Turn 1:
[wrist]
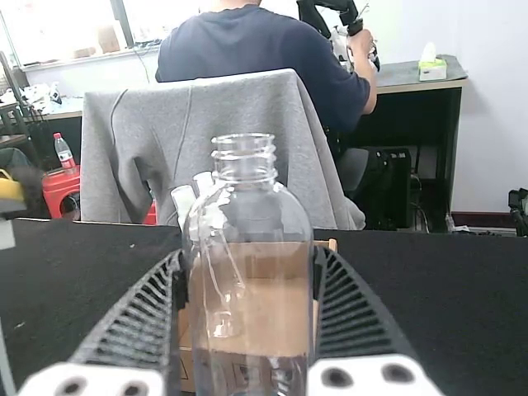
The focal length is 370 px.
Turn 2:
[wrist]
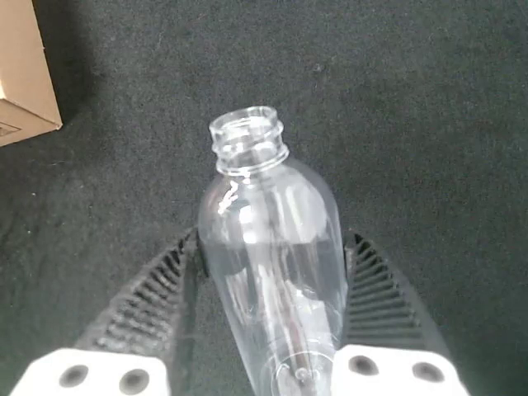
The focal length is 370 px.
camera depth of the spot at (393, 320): 9.3 cm
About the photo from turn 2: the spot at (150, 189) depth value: 22.0 cm
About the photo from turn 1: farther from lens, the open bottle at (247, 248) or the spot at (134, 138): The spot at (134, 138)
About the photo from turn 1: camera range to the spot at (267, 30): 67.1 cm
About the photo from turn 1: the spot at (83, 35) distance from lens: 163.9 cm
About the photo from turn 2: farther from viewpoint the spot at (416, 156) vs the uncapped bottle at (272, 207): The spot at (416, 156)
